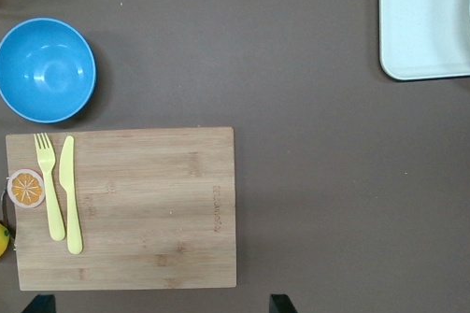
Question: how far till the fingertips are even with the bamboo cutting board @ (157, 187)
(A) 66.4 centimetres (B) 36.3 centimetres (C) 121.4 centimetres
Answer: B

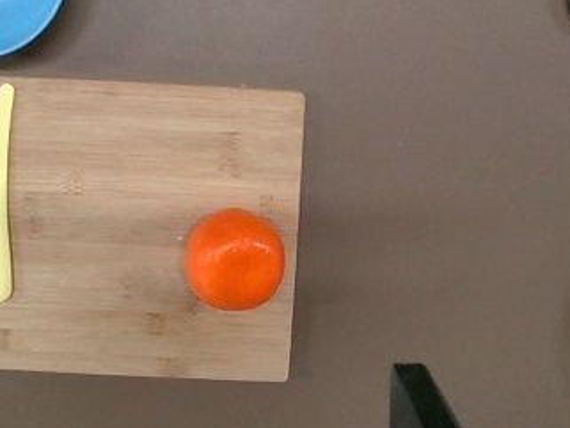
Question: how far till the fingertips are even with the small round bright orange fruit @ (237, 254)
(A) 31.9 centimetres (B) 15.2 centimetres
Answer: A

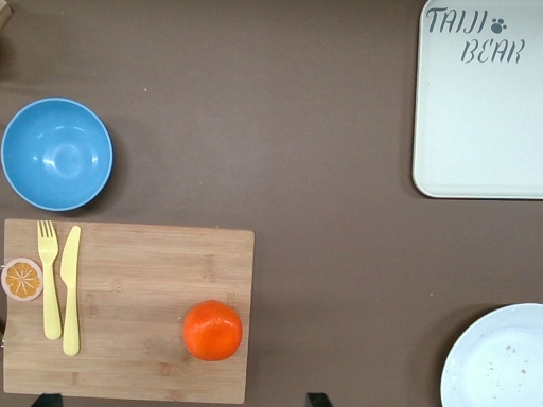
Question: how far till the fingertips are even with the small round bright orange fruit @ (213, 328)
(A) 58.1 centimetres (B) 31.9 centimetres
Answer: B

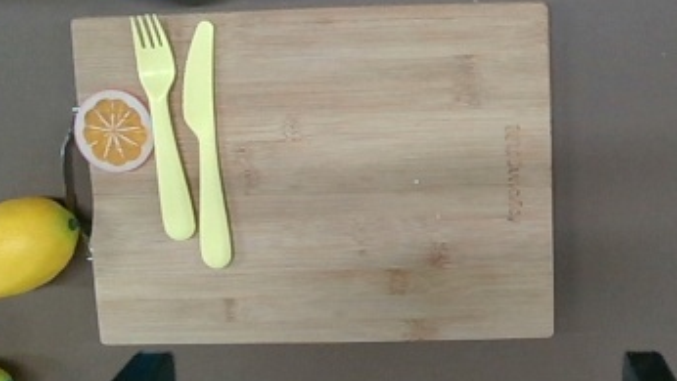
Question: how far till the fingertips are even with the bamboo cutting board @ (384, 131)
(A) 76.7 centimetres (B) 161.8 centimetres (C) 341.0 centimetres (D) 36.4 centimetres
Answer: D

